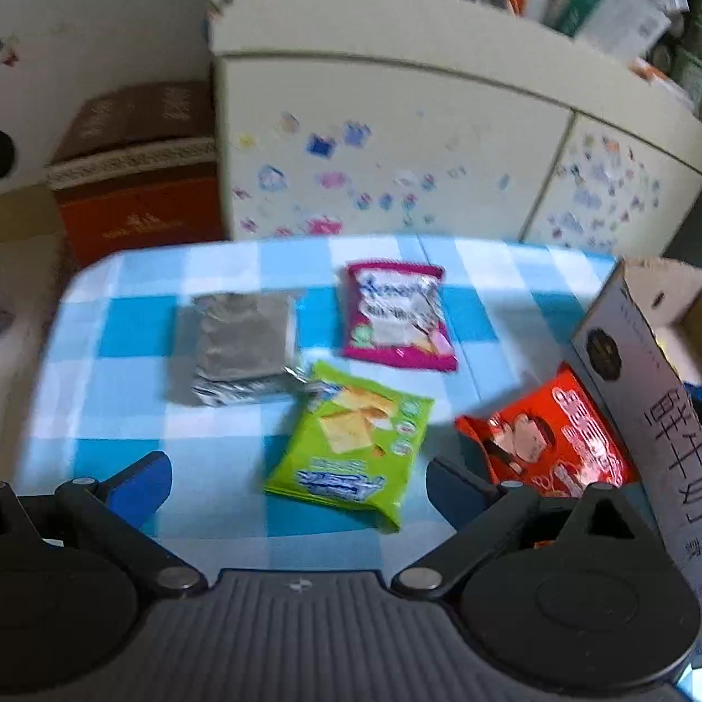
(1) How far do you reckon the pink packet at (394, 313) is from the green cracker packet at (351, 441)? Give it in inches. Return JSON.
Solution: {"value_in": 3.7}
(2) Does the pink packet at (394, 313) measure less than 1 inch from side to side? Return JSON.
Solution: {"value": false}
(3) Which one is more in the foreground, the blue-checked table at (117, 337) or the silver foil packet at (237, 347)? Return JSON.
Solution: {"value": "silver foil packet"}
